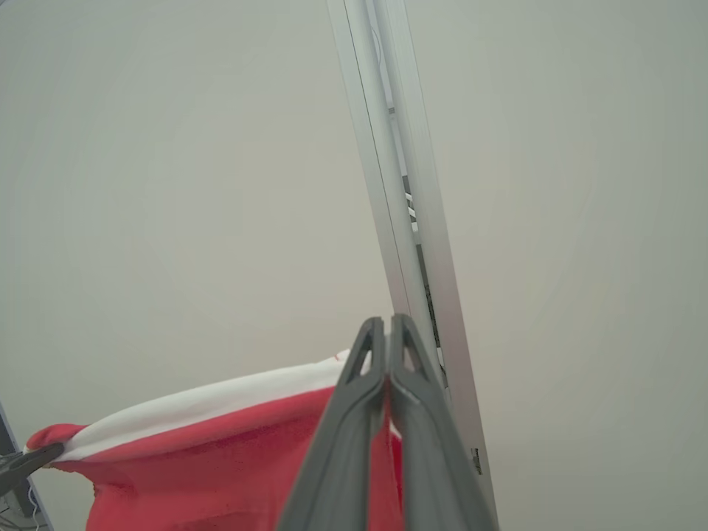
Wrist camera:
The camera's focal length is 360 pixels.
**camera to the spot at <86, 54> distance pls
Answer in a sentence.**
Seen from the camera, the spot at <86, 54> lies at a depth of 467 mm.

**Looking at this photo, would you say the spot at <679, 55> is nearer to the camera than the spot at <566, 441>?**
Yes.

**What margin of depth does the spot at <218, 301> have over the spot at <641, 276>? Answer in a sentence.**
With the spot at <641, 276> set to zero depth, the spot at <218, 301> sits at 178 mm.

